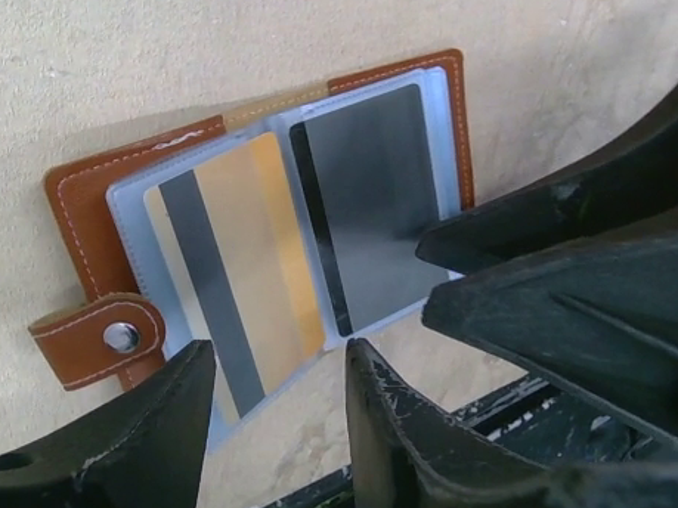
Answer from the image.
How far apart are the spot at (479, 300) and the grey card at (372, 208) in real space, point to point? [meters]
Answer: 0.064 m
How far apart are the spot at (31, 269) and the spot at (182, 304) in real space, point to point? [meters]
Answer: 0.047 m
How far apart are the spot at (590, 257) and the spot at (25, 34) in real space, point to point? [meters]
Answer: 0.162 m
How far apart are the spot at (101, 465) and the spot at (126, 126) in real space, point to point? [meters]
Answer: 0.126 m
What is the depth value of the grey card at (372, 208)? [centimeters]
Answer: 21.4 cm
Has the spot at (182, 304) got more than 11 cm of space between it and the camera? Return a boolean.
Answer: true
